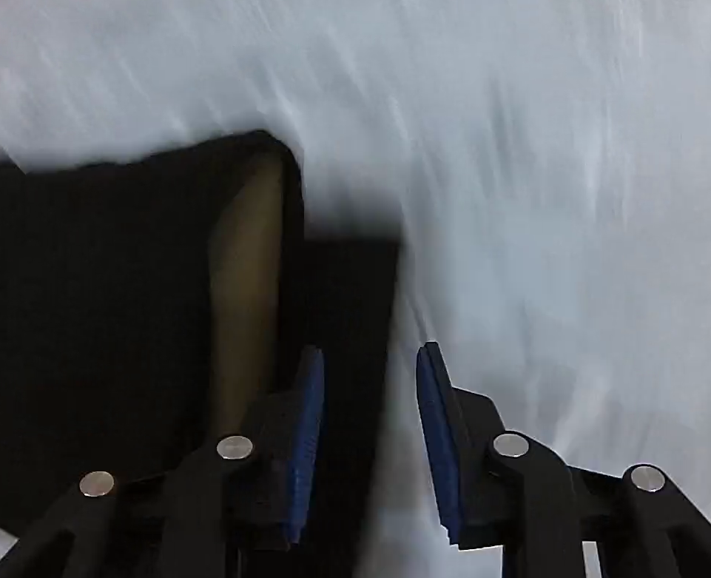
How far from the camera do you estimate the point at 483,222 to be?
0.199 m

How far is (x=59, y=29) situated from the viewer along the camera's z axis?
15.95 inches

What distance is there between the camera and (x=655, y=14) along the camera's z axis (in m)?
0.241

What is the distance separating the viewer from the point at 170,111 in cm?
27.4

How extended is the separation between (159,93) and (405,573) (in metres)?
0.323

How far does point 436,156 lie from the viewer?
0.716 ft

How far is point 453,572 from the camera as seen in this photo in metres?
0.143

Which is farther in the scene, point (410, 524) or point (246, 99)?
point (246, 99)

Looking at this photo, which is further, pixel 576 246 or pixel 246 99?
pixel 246 99

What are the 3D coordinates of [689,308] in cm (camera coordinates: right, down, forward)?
(14.5, 1.2, 16.2)

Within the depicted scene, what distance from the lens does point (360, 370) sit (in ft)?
0.576

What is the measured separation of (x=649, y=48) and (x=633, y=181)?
0.126 meters

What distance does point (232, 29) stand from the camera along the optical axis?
0.305 m

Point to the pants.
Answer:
(68, 305)

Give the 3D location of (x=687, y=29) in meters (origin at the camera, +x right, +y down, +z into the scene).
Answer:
(0.246, -0.184, 0.231)

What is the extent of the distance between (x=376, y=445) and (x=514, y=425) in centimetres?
5.3

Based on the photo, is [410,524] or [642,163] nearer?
[410,524]

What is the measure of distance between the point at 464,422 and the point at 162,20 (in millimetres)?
417
